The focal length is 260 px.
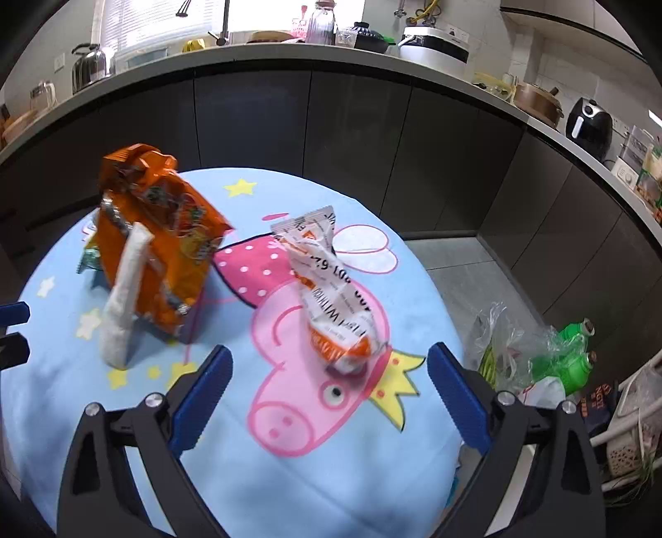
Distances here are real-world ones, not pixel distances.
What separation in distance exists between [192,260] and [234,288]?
0.235 ft

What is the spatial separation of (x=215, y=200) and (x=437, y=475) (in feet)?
1.228

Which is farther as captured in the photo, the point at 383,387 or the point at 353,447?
the point at 383,387

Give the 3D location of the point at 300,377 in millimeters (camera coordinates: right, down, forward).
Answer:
(-22, 72, 170)

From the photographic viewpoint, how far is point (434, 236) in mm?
1240

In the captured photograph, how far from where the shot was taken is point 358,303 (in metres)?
0.179

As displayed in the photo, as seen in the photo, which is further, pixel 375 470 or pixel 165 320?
pixel 165 320

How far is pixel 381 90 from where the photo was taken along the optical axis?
63.8 cm

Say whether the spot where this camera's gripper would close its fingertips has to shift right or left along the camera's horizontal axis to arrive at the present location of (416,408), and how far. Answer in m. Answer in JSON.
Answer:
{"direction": "right", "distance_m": 0.060}

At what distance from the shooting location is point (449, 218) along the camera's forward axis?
1167mm

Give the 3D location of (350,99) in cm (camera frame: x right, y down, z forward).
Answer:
(5.7, -54.1, 64.4)

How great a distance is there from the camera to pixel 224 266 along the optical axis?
0.231m

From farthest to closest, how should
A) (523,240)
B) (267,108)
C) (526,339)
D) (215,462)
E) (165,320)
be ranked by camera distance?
(523,240) > (526,339) > (267,108) > (165,320) > (215,462)

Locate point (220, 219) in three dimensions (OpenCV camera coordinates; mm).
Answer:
(-74, -37, 154)

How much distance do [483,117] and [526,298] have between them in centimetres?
88.2

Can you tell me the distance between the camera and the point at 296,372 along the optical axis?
17.2 centimetres

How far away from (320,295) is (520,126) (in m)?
1.306

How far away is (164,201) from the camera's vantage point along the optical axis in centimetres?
14.9

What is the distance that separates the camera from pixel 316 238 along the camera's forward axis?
0.210 meters

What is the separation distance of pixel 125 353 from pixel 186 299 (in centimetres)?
8.0

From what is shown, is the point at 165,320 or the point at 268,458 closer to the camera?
the point at 268,458

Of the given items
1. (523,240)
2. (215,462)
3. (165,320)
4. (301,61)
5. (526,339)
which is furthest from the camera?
(523,240)

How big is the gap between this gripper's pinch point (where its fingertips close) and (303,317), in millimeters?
79

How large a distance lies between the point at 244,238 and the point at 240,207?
0.060 meters

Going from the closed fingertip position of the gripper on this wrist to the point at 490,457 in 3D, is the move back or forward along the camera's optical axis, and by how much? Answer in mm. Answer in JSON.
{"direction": "back", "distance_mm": 87}

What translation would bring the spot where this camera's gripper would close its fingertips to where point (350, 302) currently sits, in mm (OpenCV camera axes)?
(11, -18, 47)

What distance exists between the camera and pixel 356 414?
0.154m
